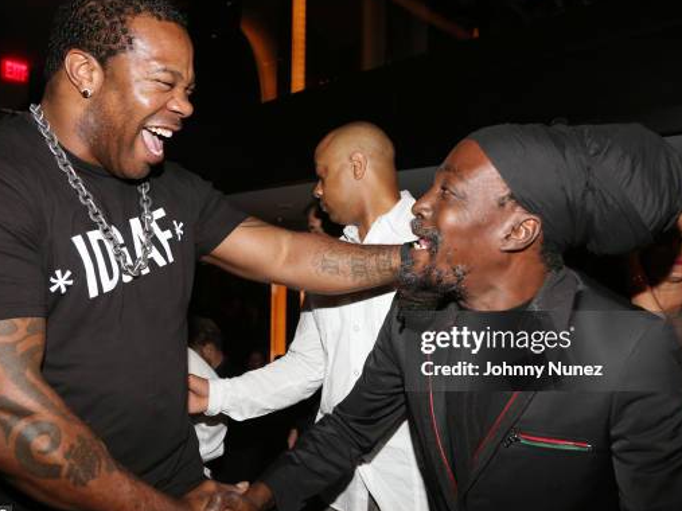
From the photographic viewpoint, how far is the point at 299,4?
31.0ft

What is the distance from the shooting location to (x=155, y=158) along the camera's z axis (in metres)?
1.79

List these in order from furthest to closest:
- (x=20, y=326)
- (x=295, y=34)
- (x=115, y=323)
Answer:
1. (x=295, y=34)
2. (x=115, y=323)
3. (x=20, y=326)

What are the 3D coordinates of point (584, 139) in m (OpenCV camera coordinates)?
(0.70, -0.34, 1.62)

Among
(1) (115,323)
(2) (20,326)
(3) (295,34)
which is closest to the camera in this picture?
(2) (20,326)

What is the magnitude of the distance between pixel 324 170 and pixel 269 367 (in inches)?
40.2

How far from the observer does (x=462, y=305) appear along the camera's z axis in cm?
194

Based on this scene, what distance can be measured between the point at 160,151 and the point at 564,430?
1.50 meters

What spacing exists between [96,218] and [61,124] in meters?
0.32

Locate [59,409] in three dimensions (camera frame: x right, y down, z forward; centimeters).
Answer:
(-70, 38, 135)

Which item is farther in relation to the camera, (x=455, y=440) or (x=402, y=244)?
(x=402, y=244)

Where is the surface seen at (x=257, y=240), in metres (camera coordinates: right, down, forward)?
(-0.33, -0.06, 2.19)

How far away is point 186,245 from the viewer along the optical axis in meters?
1.88

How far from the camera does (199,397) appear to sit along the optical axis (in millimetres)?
2331

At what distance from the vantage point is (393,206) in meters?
2.74

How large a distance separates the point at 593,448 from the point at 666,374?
27cm

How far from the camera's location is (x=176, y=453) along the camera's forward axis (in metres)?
1.76

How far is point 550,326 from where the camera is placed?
1.64 metres

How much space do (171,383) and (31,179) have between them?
717 mm

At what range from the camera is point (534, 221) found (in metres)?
1.73

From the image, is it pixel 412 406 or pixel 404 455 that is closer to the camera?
pixel 412 406

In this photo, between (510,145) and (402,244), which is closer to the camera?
(510,145)

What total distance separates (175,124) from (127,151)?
195mm
